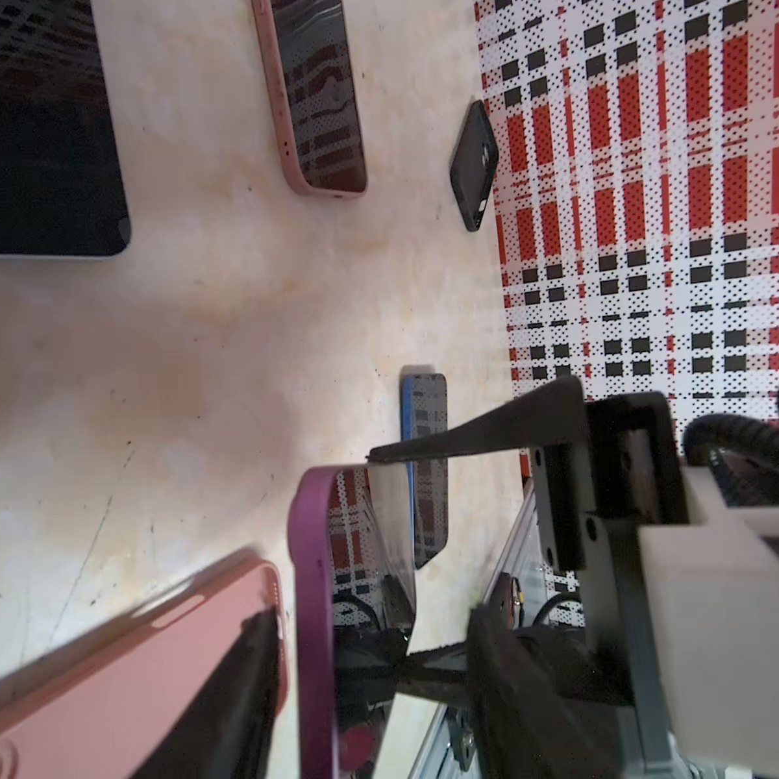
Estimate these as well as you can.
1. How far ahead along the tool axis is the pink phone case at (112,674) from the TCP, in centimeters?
Roughly 3.7 centimeters ahead of the tips.
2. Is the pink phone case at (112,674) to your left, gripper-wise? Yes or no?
Yes.
